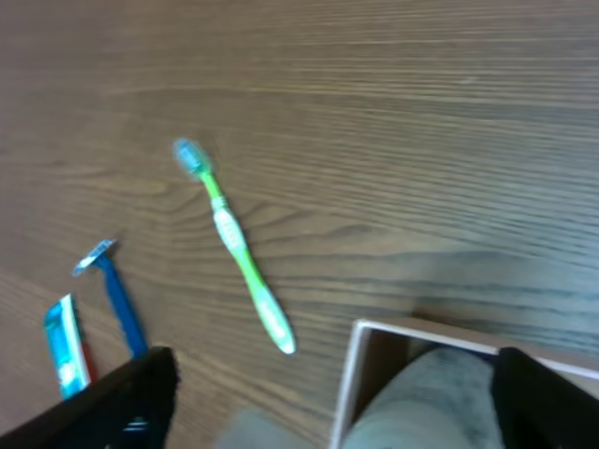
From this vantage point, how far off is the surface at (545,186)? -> Around 0.224 m.
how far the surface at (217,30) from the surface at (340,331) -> Around 0.286 m, point to point.
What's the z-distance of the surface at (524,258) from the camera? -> I'd say 0.221 m.
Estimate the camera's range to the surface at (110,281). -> The camera is 0.351 m from the surface at (110,281).
